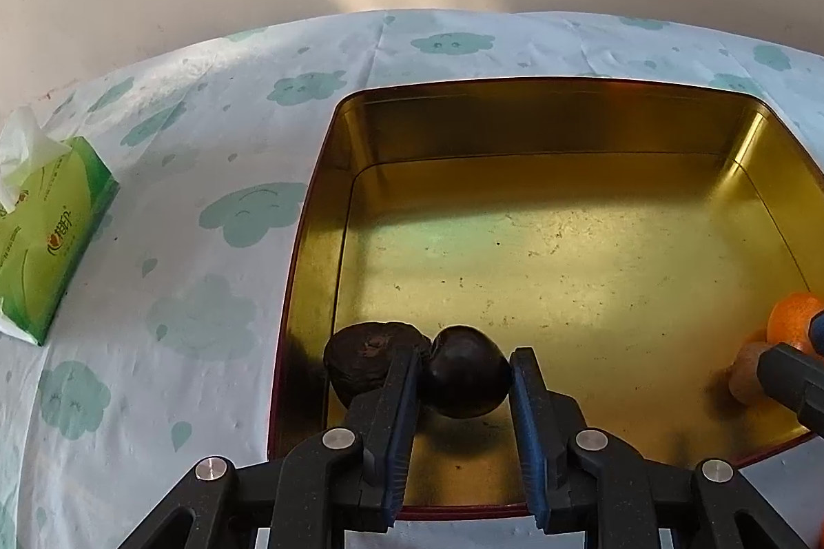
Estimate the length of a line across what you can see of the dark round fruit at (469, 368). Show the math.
Physical size ≈ 2.6 cm
Opposite edges: (448, 418), (484, 334)
Size in pixels = sqrt((484 - 448)^2 + (418 - 334)^2) = 91 px
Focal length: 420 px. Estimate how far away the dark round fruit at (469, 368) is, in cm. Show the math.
Depth = focal length * physical size / size in pixels = 420 * 2.6 / 91 = 12.0 cm
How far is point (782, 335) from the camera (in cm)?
13.4
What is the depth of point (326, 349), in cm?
13.8
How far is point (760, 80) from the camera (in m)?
0.298
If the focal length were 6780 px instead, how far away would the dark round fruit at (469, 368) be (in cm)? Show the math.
Depth = focal length * physical size / size in pixels = 6780 * 2.6 / 91 = 193.7 cm
